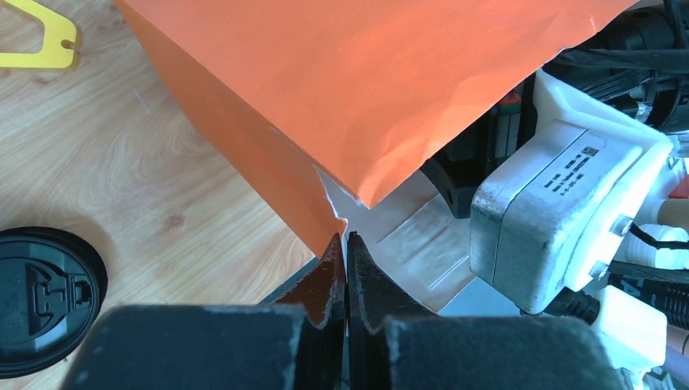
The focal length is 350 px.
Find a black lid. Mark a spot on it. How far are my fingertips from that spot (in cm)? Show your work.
Where the fingertips would meet: pixel (347, 239), depth ≈ 14.9 cm
Black lid: pixel (54, 276), depth ≈ 24.2 cm
Ahead = object depth - fingertip depth = 24.2 - 14.9 = 9.3 cm
Right of the fingertips ≈ -20.6 cm
Down from the fingertips ≈ 3.7 cm
Straight-line distance = sqrt(ahead^2 + right^2 + down^2) = sqrt(9.3^2 + (-20.6)^2 + 3.7^2) = 22.9 cm
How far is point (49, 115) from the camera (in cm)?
26.6
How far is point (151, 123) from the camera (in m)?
0.296
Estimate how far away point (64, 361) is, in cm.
28.8
